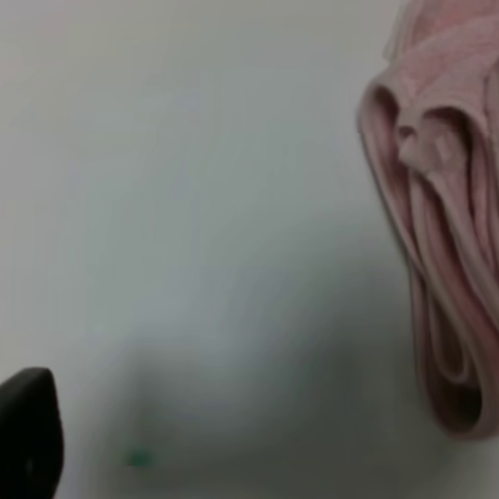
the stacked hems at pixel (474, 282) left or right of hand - right
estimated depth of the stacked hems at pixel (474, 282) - 202 millimetres
